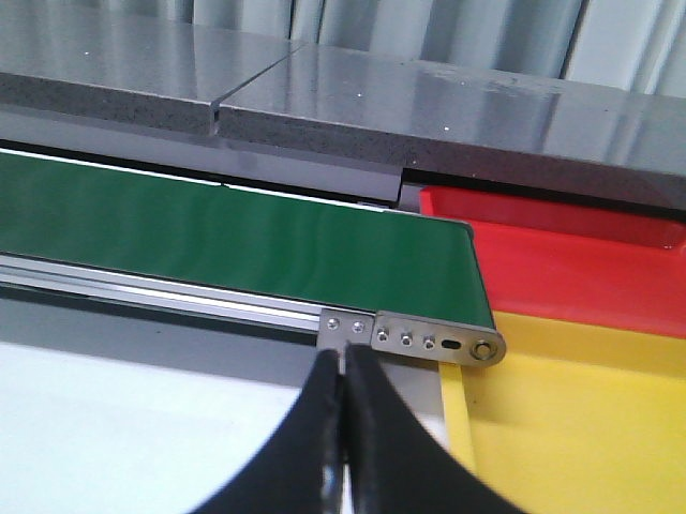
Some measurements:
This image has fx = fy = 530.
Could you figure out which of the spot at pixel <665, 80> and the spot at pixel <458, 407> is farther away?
the spot at pixel <665, 80>
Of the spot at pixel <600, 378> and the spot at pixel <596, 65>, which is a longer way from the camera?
the spot at pixel <596, 65>
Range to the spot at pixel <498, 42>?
1.170 m
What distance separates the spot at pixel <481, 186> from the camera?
0.620 m
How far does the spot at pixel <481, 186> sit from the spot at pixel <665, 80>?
0.768 m
